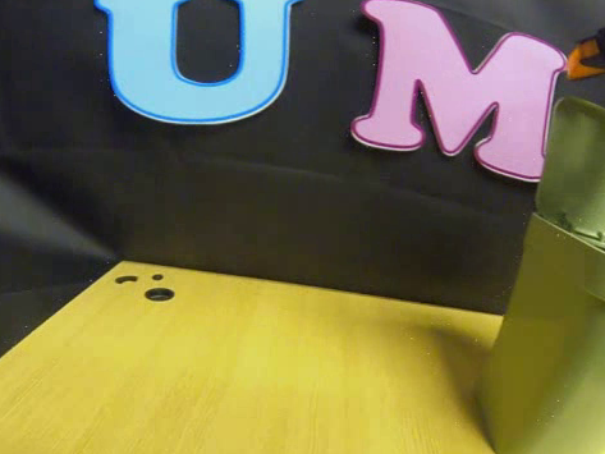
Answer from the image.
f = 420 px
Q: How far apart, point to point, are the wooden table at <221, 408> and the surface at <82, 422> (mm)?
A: Roughly 171 millimeters.
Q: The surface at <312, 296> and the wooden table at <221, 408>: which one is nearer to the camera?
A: The wooden table at <221, 408> is in front.
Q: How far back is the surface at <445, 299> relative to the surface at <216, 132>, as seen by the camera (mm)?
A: About 115 millimeters.
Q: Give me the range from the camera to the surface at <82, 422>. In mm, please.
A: About 362 millimeters from the camera.
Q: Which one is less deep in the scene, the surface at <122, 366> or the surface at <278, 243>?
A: Going with the surface at <122, 366>.
